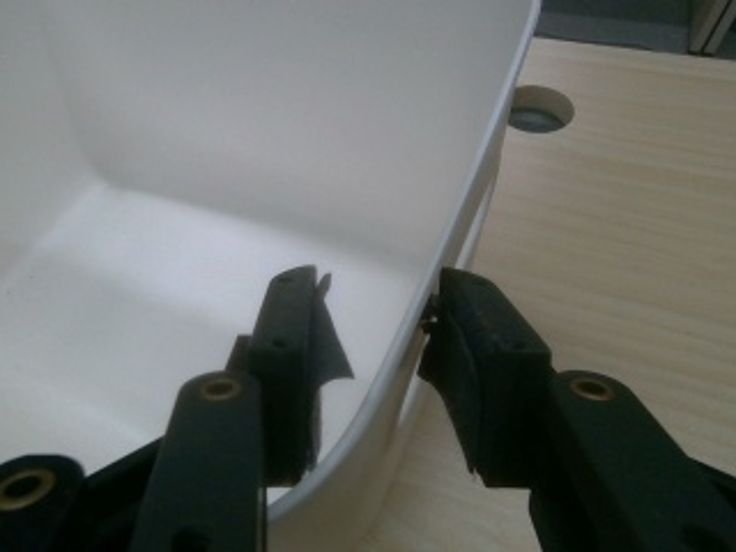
Check whether the distance from the camera to the spot at pixel <120, 33> is below 10 centimeters. True or false?
False.

What distance separates the spot at pixel <525, 97> from the camera? Give it in cm. Leave out the unit.
34.9

Which has the larger depth value, the spot at pixel <472, 426> or the spot at pixel <350, 118>?
spot at pixel <350, 118>

distance from camera to the spot at pixel <465, 86>? Give it in cm. Leave out the unit.
21.3

Where along the depth axis is the spot at pixel <608, 244>, counting from the camera? Give it in cm. Leave out the unit.
27.0

Find the depth of the spot at pixel <81, 79>. Give it in cm. Leave out the unit.
27.2

